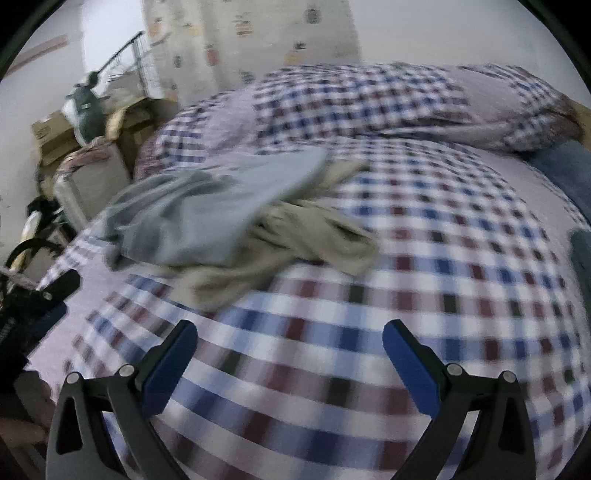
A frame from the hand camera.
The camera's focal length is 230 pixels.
the point at column 342, row 253 depth value: 23.7 centimetres.
the point at column 113, row 172 depth estimate: 91.3 centimetres.
spatial distance the point at column 152, row 235 to the point at column 176, row 425: 21.1 centimetres.
the point at column 176, row 425 z distance from camera: 13.4 centimetres.
nearest to cam (the point at column 304, row 167|the point at column 479, row 218): The point at column 479, row 218.
closer to viewer the point at column 250, row 349 vs the point at column 152, row 235: The point at column 250, row 349.
straight-line distance the point at column 304, row 167 to the point at column 479, row 218: 34.5 centimetres.
